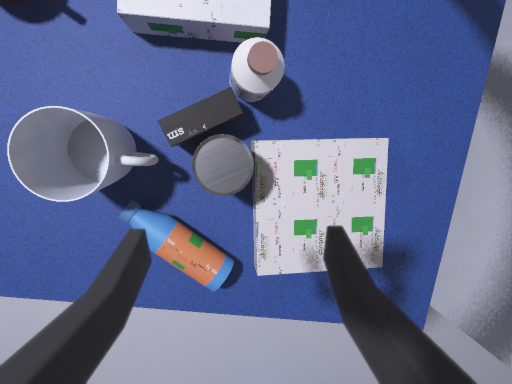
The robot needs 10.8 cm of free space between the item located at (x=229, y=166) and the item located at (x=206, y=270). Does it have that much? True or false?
false
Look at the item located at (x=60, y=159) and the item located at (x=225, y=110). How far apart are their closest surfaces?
2.2 cm
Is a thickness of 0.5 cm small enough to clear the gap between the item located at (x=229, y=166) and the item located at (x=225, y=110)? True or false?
true
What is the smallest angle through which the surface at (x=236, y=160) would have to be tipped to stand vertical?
90 deg
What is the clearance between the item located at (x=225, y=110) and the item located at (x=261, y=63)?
0.6 cm
